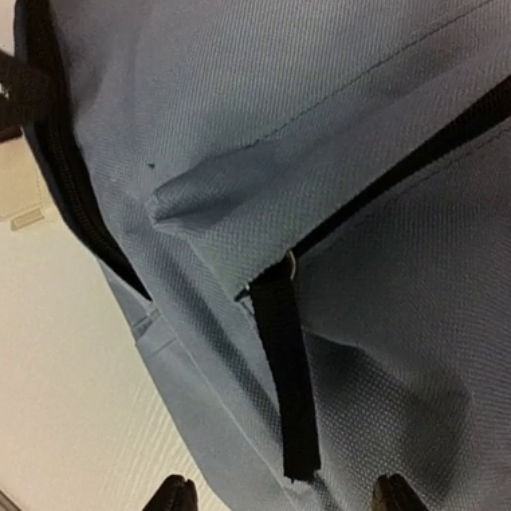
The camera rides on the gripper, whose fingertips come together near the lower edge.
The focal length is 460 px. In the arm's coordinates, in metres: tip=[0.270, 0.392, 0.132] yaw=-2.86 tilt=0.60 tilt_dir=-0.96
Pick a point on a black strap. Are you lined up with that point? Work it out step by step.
Black strap: pixel (290, 362)
Where the gripper would land if lowered vertically: (325, 453)
Offset right in the image ≈ -0.009 m
Offset up in the image ≈ 0.028 m
Image right, in the arm's axes = (cos(yaw), sin(yaw)) = (cos(-2.86), sin(-2.86)) = (-0.961, -0.278)
Image up, in the arm's axes = (-sin(yaw), cos(yaw)) = (0.278, -0.961)
Move = offset right * image right + offset up * image up = -0.009 * (-0.961, -0.278) + 0.028 * (0.278, -0.961) = (0.016, -0.024) m
Target = tip + move = (0.270, 0.392) + (0.016, -0.024) = (0.286, 0.368) m
Length of the move = sqrt(0.016^2 + (-0.024)^2) = 0.029 m
Lined up (within 0.02 m)? 0.029 >= 0.02, so no
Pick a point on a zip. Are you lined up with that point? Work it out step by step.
Zip: pixel (274, 327)
Where the gripper would land if lowered vertically: (325, 453)
Offset right in the image ≈ -0.012 m
Offset up in the image ≈ 0.037 m
Image right, in the arm's axes = (cos(yaw), sin(yaw)) = (cos(-2.86), sin(-2.86)) = (-0.961, -0.278)
Image up, in the arm's axes = (-sin(yaw), cos(yaw)) = (0.278, -0.961)
Move = offset right * image right + offset up * image up = -0.012 * (-0.961, -0.278) + 0.037 * (0.278, -0.961) = (0.022, -0.032) m
Target = tip + move = (0.270, 0.392) + (0.022, -0.032) = (0.292, 0.360) m
Length of the move = sqrt(0.022^2 + (-0.032)^2) = 0.039 m
Lined up (within 0.02 m)? 0.039 >= 0.02, so no
